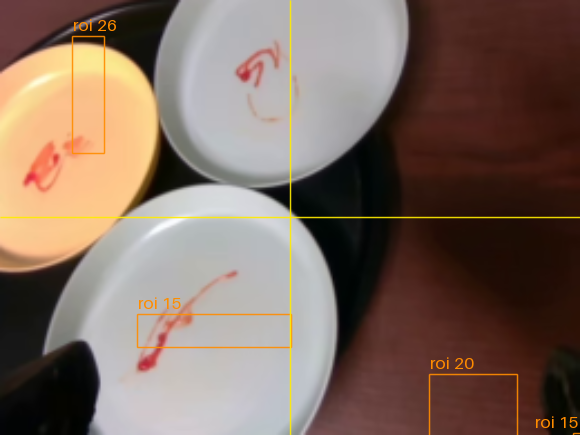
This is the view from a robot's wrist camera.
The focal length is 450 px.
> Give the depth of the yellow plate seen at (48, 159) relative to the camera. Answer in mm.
359
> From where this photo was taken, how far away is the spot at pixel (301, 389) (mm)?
245
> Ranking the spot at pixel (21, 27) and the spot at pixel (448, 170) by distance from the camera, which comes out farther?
spot at pixel (21, 27)
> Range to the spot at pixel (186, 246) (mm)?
299
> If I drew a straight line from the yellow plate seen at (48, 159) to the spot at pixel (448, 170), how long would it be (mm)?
298
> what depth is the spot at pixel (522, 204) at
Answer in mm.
267
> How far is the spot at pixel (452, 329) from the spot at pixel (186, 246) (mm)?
173
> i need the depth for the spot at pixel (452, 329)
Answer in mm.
255
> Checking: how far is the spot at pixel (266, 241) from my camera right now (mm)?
282
